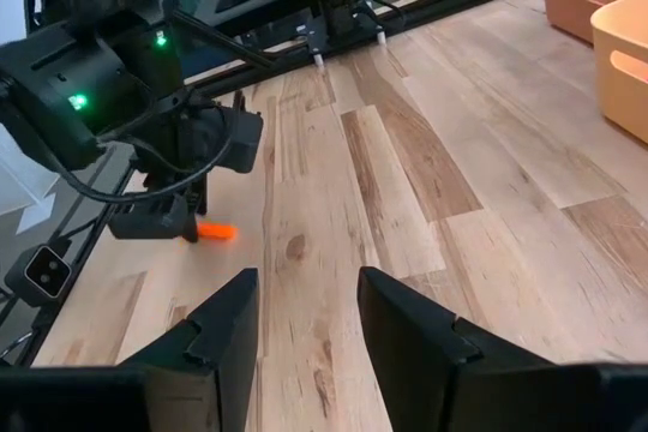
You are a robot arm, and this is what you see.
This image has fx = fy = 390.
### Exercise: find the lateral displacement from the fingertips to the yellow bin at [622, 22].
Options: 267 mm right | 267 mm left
267 mm right

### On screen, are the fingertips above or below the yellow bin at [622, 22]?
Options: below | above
below

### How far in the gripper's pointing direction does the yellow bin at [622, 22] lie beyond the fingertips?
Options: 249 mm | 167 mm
249 mm

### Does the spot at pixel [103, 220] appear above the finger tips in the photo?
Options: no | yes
yes

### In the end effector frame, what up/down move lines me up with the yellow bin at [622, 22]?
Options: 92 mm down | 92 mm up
92 mm up

